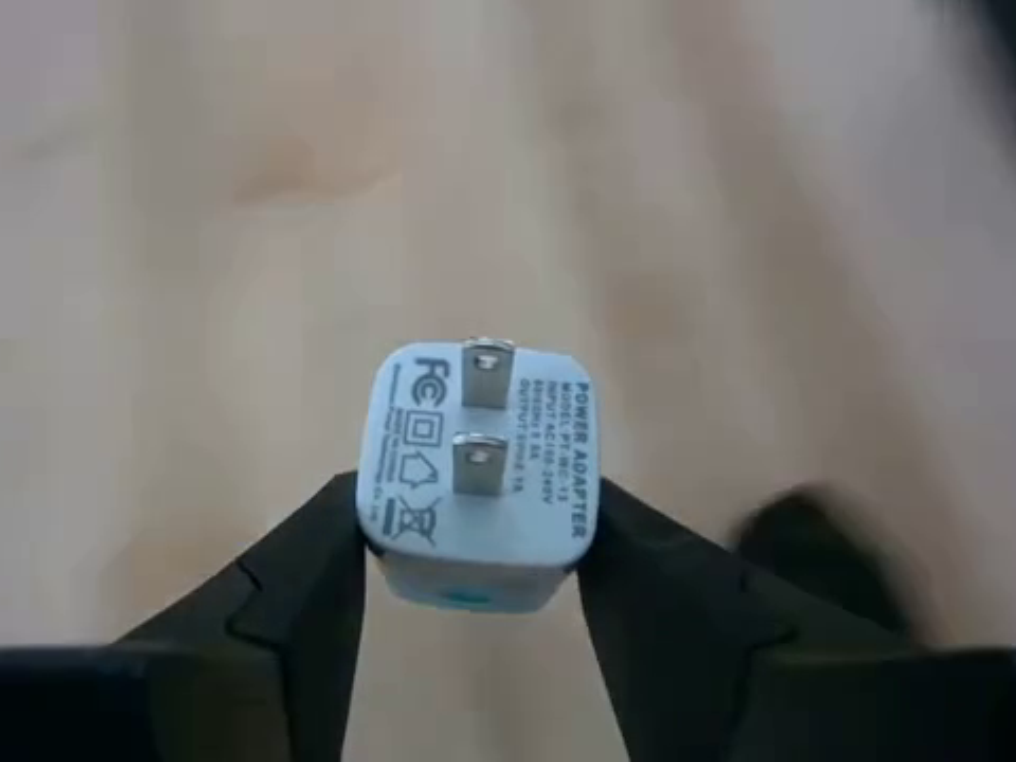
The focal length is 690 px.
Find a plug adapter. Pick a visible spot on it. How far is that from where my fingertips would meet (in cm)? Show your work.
Where the fingertips would meet: pixel (472, 508), depth: about 11.0 cm
Plug adapter: pixel (481, 475), depth: about 8.4 cm
Forward = object depth - fingertip depth = 8.4 - 11.0 = -2.6 cm
Right of the fingertips: about -0.1 cm
Down from the fingertips: about -0.8 cm
Straight-line distance = sqrt(forward^2 + right^2 + down^2) = sqrt((-2.6)^2 + (-0.1)^2 + (-0.8)^2) = 2.7 cm
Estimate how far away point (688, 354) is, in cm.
18.4
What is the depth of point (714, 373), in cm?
18.2
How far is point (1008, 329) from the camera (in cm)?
18.6
